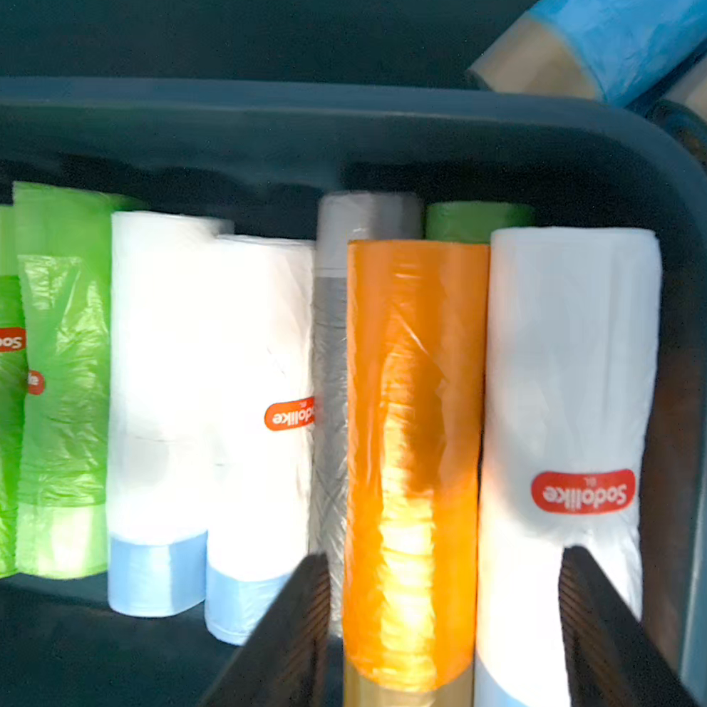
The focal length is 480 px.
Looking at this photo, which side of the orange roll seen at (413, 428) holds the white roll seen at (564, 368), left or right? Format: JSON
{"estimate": "right"}
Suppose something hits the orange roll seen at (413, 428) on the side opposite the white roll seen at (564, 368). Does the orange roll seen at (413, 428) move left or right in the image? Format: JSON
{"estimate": "right"}
